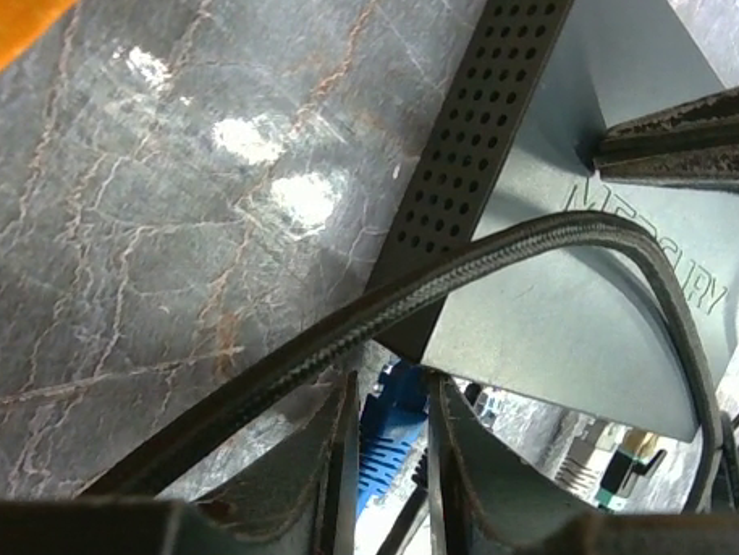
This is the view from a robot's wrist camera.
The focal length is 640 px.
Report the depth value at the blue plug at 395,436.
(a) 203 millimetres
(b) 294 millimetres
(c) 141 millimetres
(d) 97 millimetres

c

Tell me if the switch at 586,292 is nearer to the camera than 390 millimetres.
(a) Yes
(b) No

a

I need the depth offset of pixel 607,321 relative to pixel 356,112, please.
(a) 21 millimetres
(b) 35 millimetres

b

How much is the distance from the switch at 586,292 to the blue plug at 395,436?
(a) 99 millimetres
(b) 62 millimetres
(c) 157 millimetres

b

